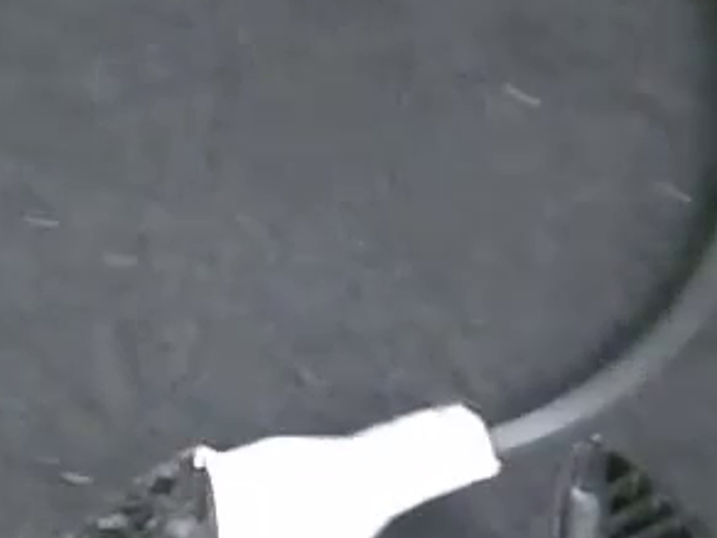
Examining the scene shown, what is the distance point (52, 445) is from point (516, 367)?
2.50 inches

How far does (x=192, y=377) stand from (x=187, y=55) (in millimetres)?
42

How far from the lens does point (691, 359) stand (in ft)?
0.48

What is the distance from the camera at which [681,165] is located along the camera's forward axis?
0.14 metres

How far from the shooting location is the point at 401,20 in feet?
0.43

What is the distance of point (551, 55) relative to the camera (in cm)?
13.2

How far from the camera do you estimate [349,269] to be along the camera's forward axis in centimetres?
14.1

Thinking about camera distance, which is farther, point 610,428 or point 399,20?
point 610,428

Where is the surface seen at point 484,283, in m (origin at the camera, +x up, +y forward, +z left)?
(-0.002, 0.143, -0.016)

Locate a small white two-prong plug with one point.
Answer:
(335, 492)

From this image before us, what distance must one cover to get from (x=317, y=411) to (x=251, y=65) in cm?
4.7

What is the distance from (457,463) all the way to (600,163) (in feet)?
0.14

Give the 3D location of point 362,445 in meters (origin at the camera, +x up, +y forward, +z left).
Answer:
(-0.023, 0.145, 0.000)

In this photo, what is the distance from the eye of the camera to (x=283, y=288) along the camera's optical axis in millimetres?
142

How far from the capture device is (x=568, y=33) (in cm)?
13.1

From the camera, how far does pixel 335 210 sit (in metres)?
0.14
